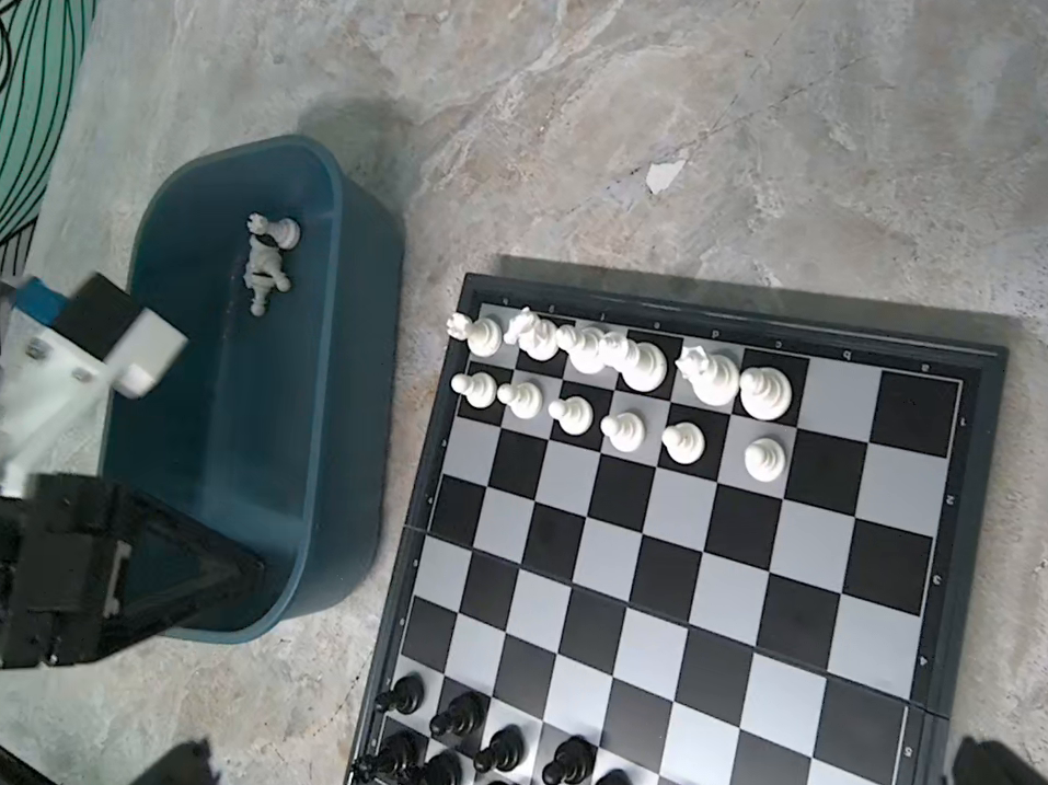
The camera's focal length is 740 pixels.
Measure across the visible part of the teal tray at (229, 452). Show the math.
Real size ≈ 25.5 cm
Edges: (226, 643), (273, 138)
Size in pixels = √((273 - 226)² + (643 - 138)²) = 507 px
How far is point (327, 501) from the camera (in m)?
0.338
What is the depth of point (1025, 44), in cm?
30.7
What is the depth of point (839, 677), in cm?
27.3
